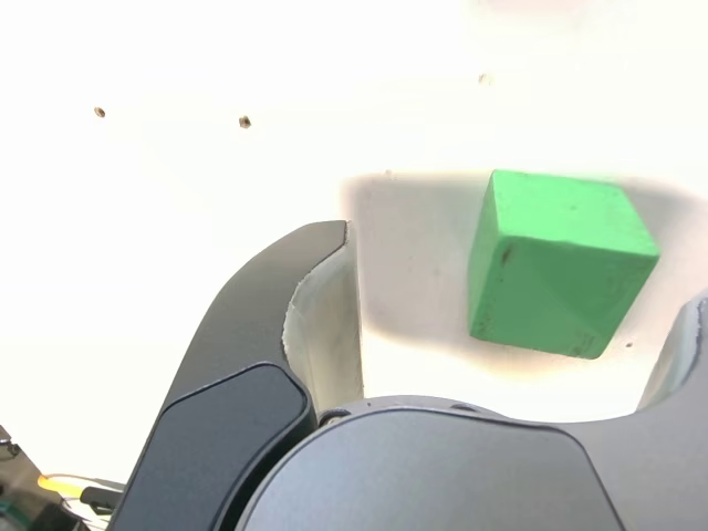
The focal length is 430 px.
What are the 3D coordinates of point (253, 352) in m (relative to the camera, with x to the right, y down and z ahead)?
(-0.017, 0.015, 0.075)

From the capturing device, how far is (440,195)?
0.152 metres

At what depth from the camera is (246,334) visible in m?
0.079

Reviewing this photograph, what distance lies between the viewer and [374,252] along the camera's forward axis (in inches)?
6.80

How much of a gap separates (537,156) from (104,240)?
0.621ft

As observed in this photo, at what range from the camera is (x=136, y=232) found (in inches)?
7.69

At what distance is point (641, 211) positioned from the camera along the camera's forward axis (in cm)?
14.0

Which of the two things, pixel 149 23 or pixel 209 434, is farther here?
pixel 149 23

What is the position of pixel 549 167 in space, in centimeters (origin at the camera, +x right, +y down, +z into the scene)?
(6.4, -3.2, 13.8)

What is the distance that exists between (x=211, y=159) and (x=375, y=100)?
6.7cm

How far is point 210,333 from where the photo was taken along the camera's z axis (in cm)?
8.1

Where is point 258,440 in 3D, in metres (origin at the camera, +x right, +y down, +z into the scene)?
(-0.013, 0.025, 0.062)

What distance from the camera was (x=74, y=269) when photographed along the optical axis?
0.220 m

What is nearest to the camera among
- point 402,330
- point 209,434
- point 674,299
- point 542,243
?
point 209,434

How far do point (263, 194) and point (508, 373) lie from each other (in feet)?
0.440

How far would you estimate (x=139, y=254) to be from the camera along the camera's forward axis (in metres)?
0.203

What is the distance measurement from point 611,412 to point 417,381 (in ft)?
0.294

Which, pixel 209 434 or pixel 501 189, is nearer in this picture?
pixel 209 434

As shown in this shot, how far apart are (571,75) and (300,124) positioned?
84mm

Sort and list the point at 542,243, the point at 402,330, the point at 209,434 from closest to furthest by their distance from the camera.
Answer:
the point at 209,434
the point at 542,243
the point at 402,330

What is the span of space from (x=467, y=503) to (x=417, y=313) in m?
0.139

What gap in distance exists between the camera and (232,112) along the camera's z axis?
0.494 feet

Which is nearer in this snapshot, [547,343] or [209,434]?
[209,434]
